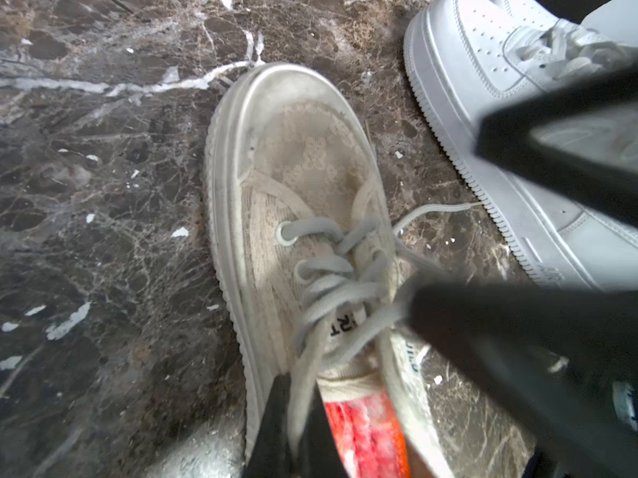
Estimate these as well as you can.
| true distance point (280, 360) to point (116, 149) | 0.128 m |
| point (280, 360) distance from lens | 0.095 m |
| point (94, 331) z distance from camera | 0.110 m |
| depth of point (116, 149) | 0.128 m |
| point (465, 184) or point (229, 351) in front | Point (229, 351) |
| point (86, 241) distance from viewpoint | 0.115 m |
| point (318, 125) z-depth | 0.131 m |
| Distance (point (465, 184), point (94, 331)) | 0.291 m |
